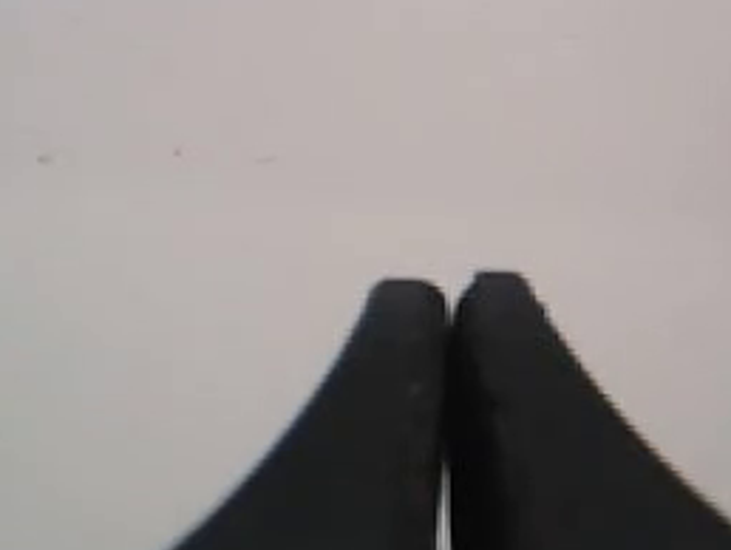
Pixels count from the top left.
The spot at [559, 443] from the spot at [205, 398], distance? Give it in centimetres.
29.9 cm.

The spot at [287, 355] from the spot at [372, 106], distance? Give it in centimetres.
12.5 cm.

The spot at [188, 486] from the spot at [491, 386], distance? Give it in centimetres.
27.2 cm.

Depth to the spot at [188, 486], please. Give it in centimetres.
36.1 cm.

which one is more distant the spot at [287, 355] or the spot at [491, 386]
The spot at [287, 355].

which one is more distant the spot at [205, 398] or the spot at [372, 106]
The spot at [372, 106].

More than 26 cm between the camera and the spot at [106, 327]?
Yep.

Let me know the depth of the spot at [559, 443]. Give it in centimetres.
8.9 cm.

